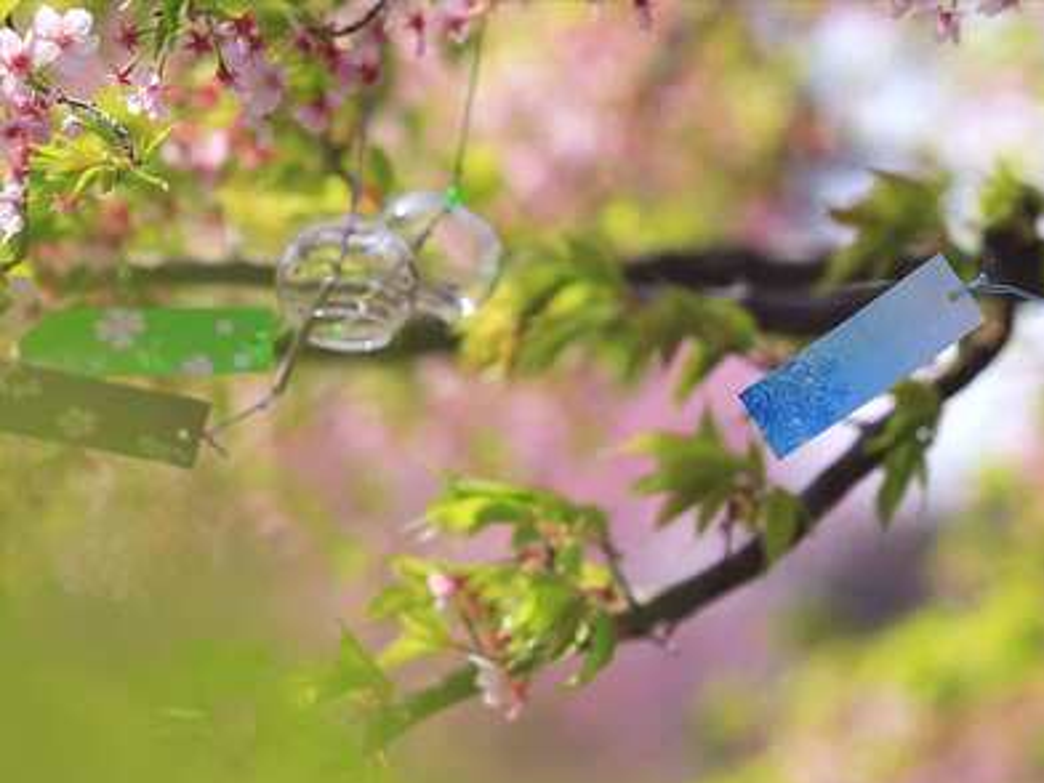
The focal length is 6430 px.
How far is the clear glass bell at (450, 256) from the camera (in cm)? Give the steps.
Edges: (411, 191), (458, 321)
True size: about 7.1 cm
Size in the image = sqrt((458 - 411)^2 + (321 - 191)^2) = 138 px
Distance = focal length * true size / size in the image = 6430 * 7.1 / 138 = 330.8 cm
